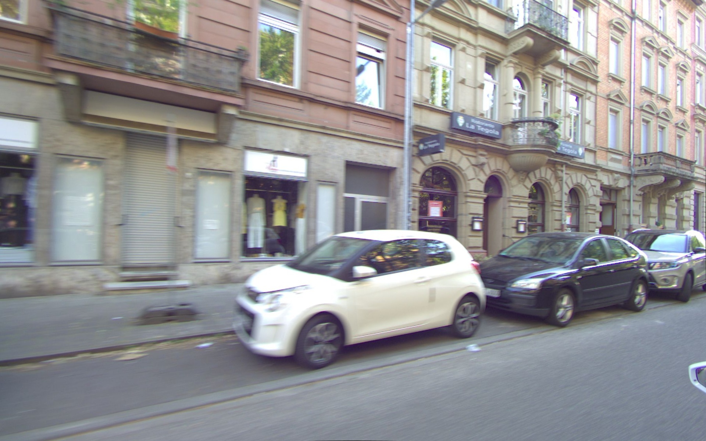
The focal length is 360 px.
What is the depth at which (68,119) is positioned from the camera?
6857 mm

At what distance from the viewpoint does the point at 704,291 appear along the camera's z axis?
9.42 meters

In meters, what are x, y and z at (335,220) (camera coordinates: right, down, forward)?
(-0.55, -0.07, 9.88)

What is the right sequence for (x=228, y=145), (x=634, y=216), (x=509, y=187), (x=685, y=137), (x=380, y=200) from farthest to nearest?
(x=685, y=137) → (x=634, y=216) → (x=509, y=187) → (x=380, y=200) → (x=228, y=145)

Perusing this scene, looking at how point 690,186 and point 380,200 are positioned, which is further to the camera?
point 690,186

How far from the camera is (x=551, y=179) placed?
1520 centimetres

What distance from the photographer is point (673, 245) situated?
973 cm

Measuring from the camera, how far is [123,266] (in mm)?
7538

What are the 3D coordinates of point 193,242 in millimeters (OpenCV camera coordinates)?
(-3683, 422, 8215)

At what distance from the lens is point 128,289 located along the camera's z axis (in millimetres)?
7110

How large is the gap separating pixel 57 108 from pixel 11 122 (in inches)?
30.5

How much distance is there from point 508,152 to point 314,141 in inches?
307

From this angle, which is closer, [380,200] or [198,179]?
[198,179]

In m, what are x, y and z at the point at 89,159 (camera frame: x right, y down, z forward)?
(-5.31, -1.22, 7.23)

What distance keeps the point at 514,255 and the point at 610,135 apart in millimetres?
15327

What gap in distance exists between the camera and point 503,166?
13.5 metres

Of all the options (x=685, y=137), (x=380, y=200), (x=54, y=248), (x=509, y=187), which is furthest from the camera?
(x=685, y=137)

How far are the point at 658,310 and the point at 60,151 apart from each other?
11.8 m

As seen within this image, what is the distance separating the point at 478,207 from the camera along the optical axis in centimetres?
1285

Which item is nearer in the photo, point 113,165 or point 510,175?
point 113,165

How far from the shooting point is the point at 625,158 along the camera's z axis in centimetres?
1842

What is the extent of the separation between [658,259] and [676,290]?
0.78 m

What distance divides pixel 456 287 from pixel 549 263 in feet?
7.64
